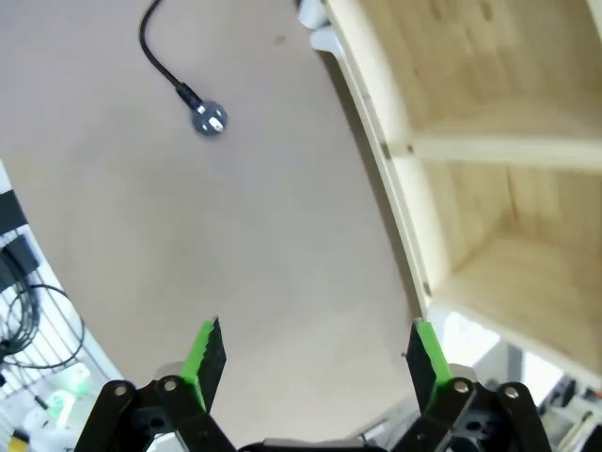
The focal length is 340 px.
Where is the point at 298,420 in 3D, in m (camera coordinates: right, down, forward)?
(-0.005, 0.289, 0.477)

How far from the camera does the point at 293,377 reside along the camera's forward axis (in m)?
0.457

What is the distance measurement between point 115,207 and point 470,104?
450mm

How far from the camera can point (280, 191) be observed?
1.314 ft

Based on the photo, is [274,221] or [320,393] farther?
[320,393]

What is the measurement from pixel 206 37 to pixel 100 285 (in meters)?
0.306

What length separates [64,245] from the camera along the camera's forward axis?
317mm

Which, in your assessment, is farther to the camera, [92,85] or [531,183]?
[531,183]

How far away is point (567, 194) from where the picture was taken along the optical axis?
1.104ft

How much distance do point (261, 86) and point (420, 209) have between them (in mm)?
238

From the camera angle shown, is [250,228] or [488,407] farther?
[250,228]

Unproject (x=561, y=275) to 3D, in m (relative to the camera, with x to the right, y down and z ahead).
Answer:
(0.311, 0.050, 0.326)

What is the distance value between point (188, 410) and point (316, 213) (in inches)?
13.84

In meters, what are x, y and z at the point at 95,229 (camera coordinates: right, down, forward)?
(-0.227, -0.005, 0.329)

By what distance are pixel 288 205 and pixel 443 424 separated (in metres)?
0.344

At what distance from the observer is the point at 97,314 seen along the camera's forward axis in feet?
1.127

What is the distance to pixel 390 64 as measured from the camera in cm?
34.2

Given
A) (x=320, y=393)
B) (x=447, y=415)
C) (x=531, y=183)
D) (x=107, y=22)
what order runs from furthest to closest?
(x=320, y=393) → (x=531, y=183) → (x=107, y=22) → (x=447, y=415)

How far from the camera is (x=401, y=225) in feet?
1.379

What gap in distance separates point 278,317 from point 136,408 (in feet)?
1.148

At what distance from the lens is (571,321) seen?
0.264 metres

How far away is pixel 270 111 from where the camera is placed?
37.7cm

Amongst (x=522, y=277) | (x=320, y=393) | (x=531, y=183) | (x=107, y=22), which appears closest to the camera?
(x=107, y=22)
